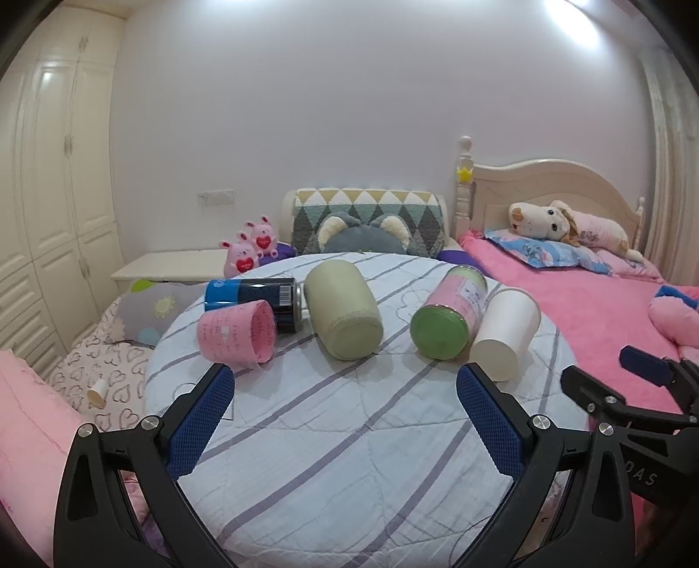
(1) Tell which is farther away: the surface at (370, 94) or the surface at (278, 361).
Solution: The surface at (370, 94)
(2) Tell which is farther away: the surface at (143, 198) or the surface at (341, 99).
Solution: The surface at (143, 198)
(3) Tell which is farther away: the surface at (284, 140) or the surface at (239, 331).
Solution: The surface at (284, 140)
